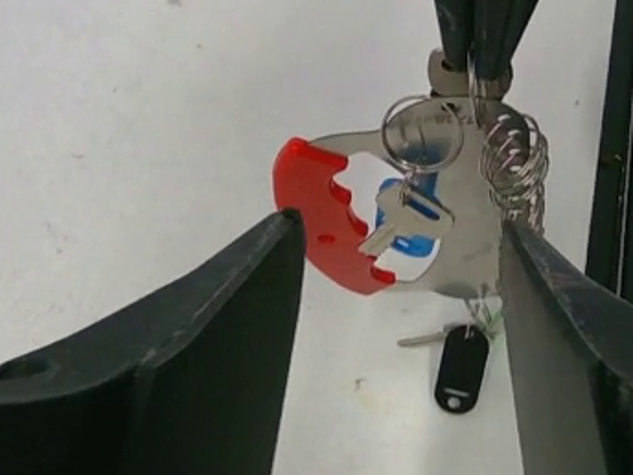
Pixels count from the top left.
### If you crop this photo from the bottom edge upward, is the silver coil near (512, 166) the last of the two to be cut away, compared with the black tag near (468, 347)?
Yes.

### Discarding the one that sits lower in the picture, which of the silver coil or the black tag near (468, 347) is kept?
The silver coil.

### Turning the image 90 degrees counterclockwise, in which half would the silver coil land, top or bottom?
Top.

### If the arm drove the camera straight at either of the black tag near (468, 347) or the silver coil at the same speed, which would leave less time to stop before impact?
The silver coil.

### Suppose the silver coil gets flicked horizontally so it leaves the picture as soon as possible. Does it go left or right?
Right.

